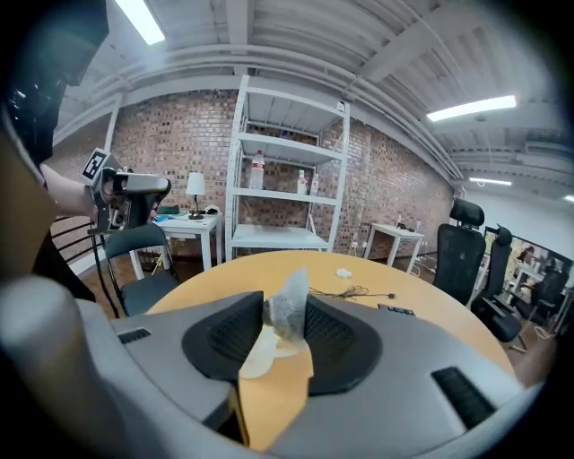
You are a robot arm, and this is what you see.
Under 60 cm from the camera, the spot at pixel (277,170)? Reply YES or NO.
NO
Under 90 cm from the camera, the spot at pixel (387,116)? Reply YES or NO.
NO
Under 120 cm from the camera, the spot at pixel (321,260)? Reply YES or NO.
YES
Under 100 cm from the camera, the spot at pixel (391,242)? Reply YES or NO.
NO
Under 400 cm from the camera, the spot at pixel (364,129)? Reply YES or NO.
YES
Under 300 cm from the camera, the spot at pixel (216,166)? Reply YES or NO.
YES
